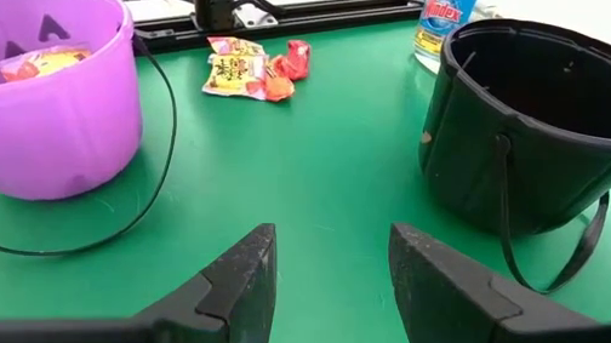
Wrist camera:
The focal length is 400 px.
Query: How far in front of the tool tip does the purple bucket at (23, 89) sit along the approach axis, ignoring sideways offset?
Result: Looks like 15.4cm.
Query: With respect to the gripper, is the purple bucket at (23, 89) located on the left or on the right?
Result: Easy: left.
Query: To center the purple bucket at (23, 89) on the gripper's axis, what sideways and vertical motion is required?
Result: Shift 18.1cm to the left and 2.1cm up.
